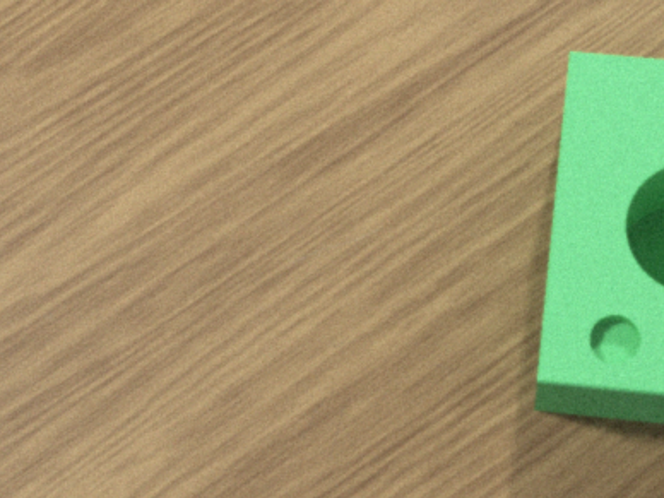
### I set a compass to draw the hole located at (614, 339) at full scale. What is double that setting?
0.010 m

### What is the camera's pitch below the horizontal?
70 deg

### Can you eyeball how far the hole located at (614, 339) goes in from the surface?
0.004 m

